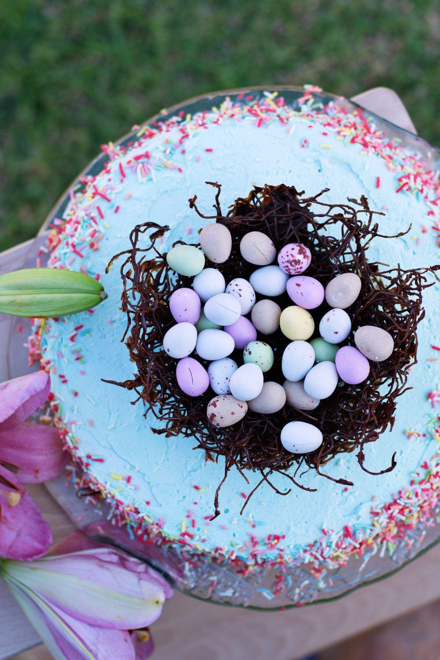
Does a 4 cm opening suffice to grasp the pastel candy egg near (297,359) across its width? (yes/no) yes
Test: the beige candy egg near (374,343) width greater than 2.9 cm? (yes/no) no
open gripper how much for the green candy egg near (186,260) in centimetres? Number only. 1.8
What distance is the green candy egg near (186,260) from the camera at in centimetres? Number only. 53.3
